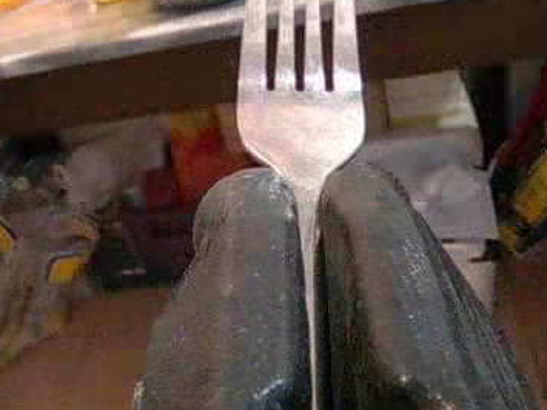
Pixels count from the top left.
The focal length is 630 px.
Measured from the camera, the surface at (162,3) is 24 in away.
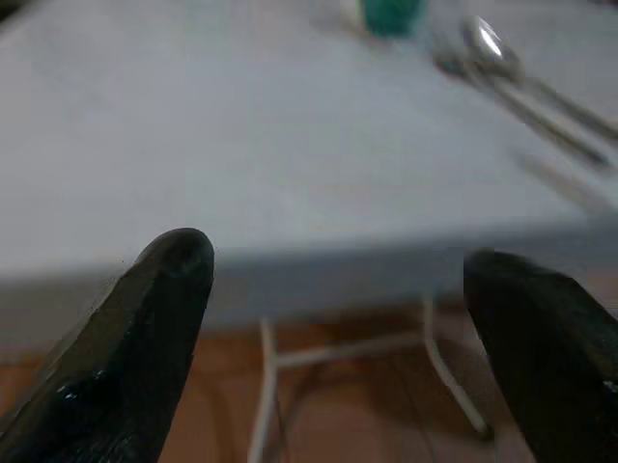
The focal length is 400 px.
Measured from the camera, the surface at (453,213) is 7 in away.
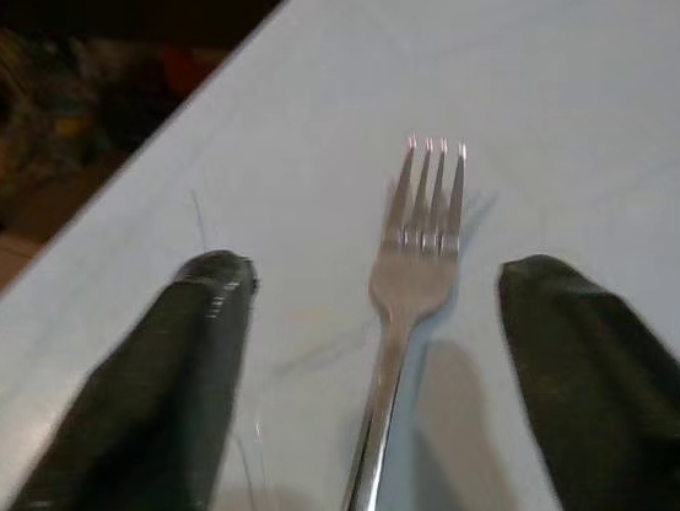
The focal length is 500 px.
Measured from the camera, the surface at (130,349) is 3 in away.
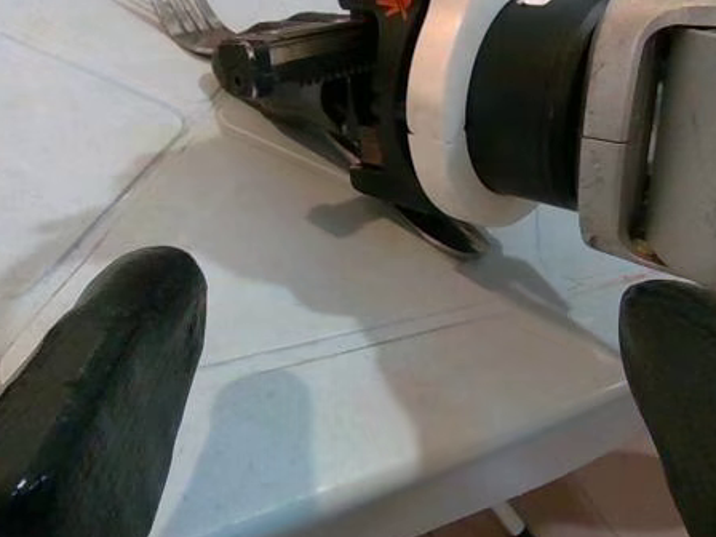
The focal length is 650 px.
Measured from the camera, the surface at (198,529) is 4 in away.
